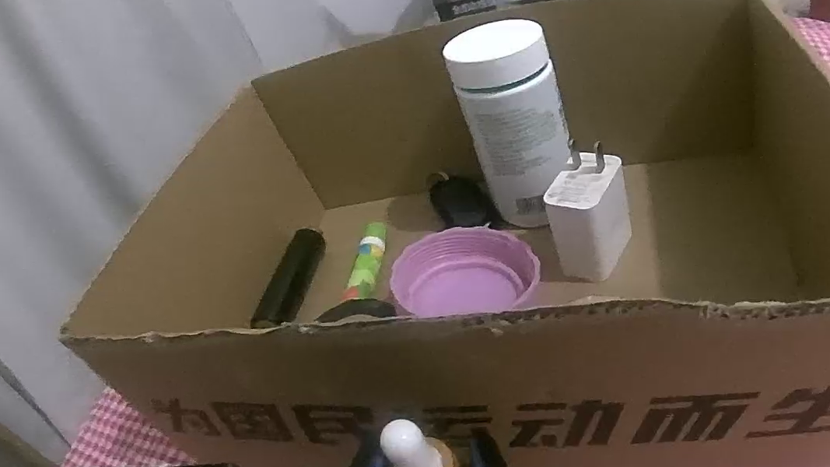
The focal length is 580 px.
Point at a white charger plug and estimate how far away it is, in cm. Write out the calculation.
Location: (590, 226)
Edges: (578, 152), (599, 281)
Size in the image = sqrt((599 - 578)^2 + (281 - 152)^2) = 131 px
Physical size: about 6.0 cm
Distance = focal length * physical size / size in the image = 580 * 6.0 / 131 = 26.6 cm
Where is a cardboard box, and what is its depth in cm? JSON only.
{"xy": [512, 412], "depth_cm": 16.3}
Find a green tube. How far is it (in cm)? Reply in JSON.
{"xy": [368, 265], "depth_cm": 31.1}
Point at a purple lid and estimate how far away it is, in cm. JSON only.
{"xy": [465, 288], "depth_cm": 27.9}
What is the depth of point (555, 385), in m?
0.149
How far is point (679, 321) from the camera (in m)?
0.121
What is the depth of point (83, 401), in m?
1.029
